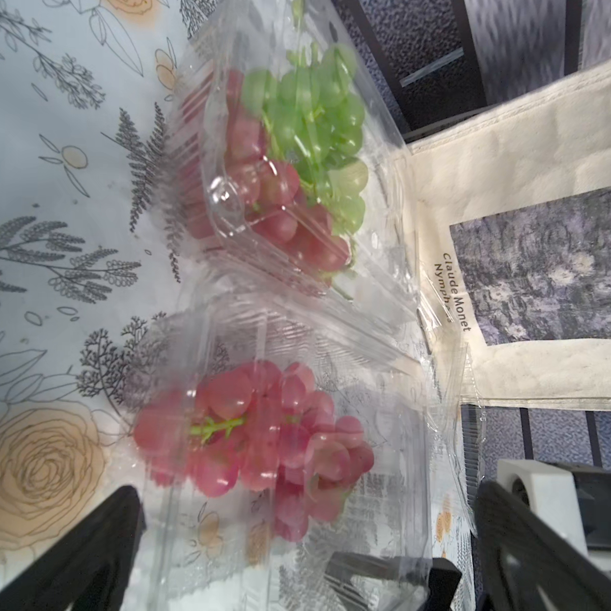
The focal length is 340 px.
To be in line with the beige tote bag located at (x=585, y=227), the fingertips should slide two hundred sixty millimetres to the right.
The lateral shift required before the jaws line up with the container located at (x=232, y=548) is thirty-five millimetres to the left.
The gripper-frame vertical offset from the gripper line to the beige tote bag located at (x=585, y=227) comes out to four millimetres up.
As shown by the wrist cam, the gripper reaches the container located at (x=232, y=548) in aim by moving down.
